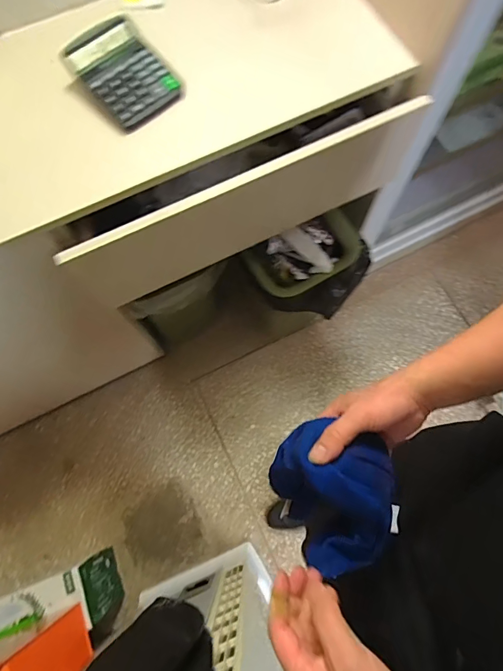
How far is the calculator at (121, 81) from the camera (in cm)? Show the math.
Endpoints: (87, 29), (160, 114)
Actual size ≈ 16.5 cm
Size in the image = sqrt((160 - 87)^2 + (114 - 29)^2) = 112 px
Focal length ≈ 400 px
Depth = focal length * actual size / size in the image = 400 * 16.5 / 112 = 58.9 cm
